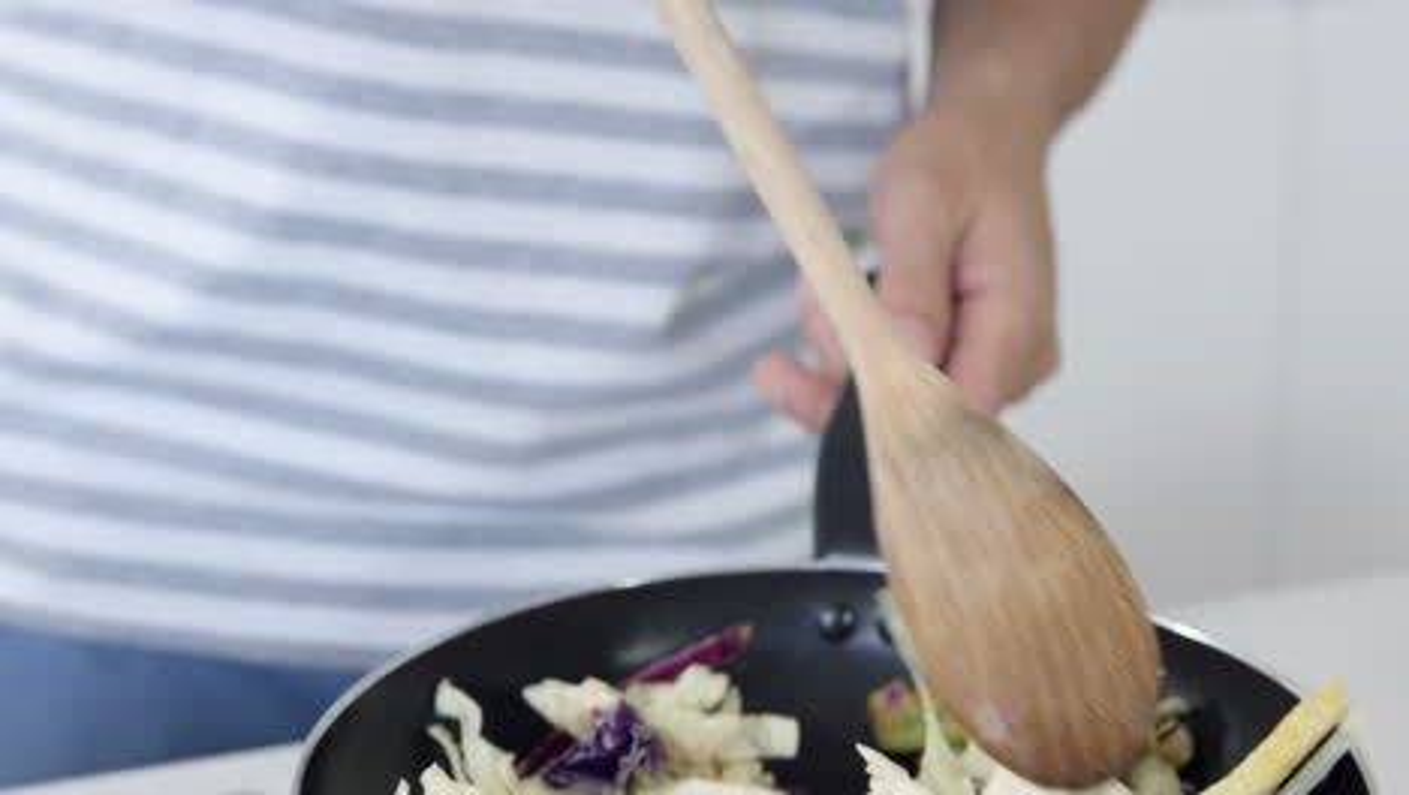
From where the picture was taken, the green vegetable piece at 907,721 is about 89.2 centimeters away.
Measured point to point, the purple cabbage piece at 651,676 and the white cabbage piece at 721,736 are 3.2 centimeters apart.
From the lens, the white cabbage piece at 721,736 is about 87.0 centimeters away.
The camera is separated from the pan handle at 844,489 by 91.3 centimeters.
